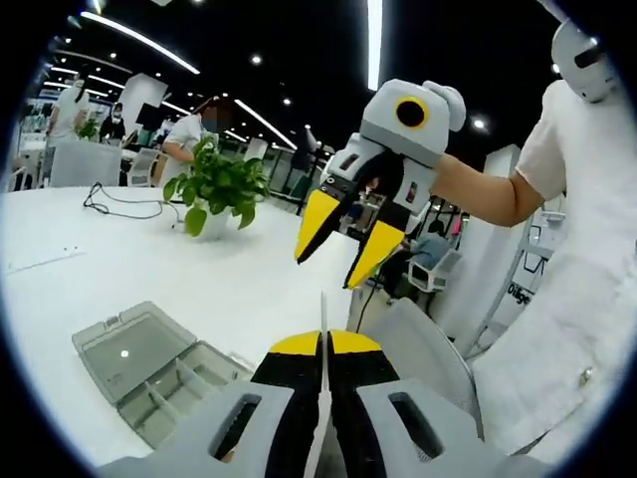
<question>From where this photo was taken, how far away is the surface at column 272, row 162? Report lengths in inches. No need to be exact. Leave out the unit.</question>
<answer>200</answer>
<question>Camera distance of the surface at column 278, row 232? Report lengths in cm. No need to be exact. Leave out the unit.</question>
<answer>106</answer>
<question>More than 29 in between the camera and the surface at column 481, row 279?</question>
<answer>Yes</answer>
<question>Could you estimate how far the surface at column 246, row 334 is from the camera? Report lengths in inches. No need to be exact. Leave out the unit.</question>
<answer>13</answer>
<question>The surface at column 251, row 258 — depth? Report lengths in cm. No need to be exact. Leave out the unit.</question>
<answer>63</answer>
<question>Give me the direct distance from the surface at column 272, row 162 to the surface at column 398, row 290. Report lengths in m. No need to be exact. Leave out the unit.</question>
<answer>4.28</answer>
